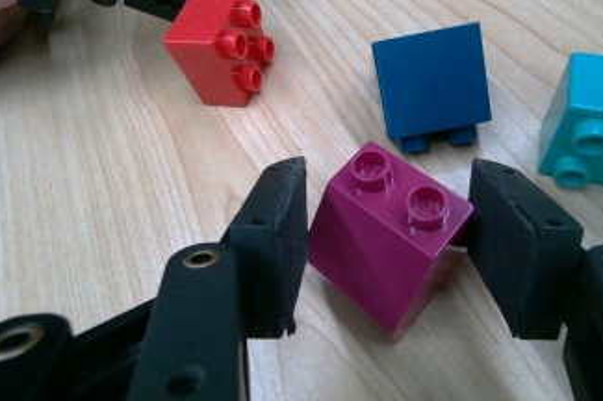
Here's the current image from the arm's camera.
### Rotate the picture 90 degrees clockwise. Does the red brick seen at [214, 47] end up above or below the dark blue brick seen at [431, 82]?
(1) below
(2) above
2

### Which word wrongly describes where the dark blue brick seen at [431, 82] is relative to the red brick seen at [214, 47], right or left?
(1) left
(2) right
1

